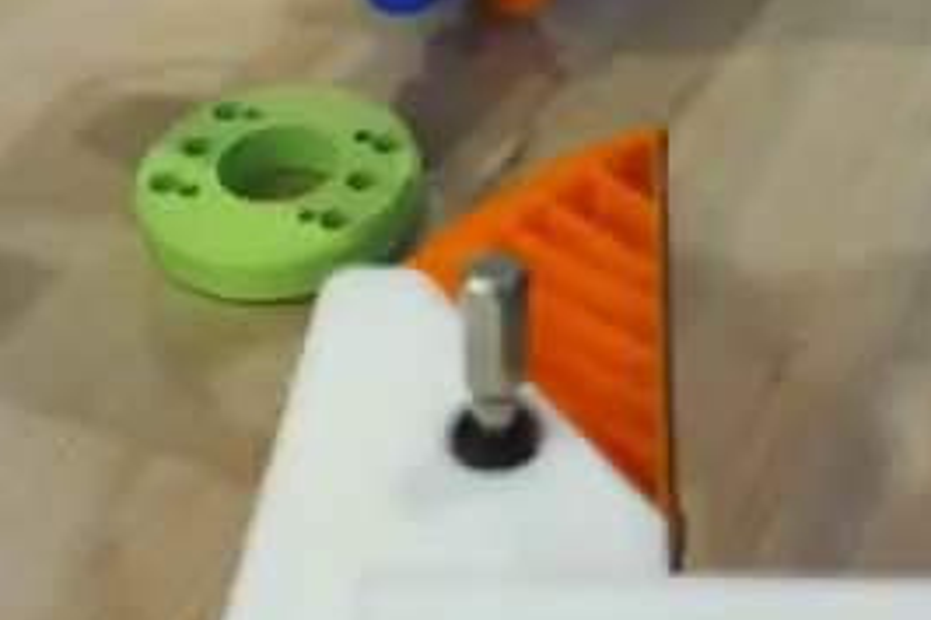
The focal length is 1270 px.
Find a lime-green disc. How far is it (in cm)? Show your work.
Position in the image: (274, 187)
Endpoints: (134, 194), (421, 194)
Span in the image = 421 - 134 = 287 px
Physical span ~ 8.7 cm
Depth = focal length * physical span / span in the image = 1270 * 8.7 / 287 = 38.5 cm
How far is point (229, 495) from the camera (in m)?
0.332
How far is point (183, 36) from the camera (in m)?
0.494
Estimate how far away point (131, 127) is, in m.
0.449
